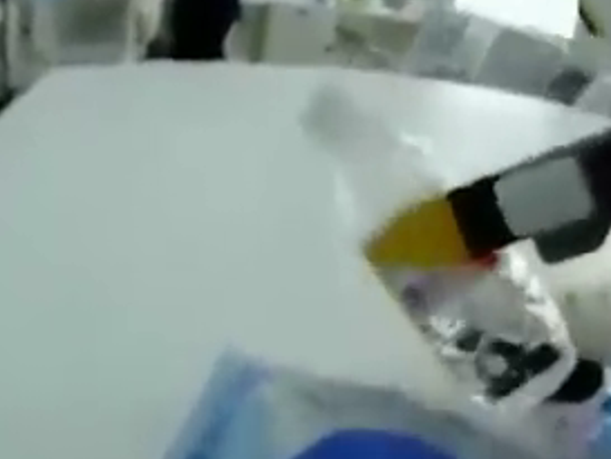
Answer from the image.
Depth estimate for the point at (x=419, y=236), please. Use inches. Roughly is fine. 7 inches
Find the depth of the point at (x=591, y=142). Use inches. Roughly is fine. 5 inches
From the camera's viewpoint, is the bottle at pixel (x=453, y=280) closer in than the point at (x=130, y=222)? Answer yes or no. Yes
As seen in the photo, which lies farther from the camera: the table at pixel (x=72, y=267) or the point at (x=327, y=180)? The point at (x=327, y=180)
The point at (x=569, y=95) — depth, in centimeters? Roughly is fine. 231 centimeters
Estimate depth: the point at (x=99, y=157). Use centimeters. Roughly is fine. 53 centimeters
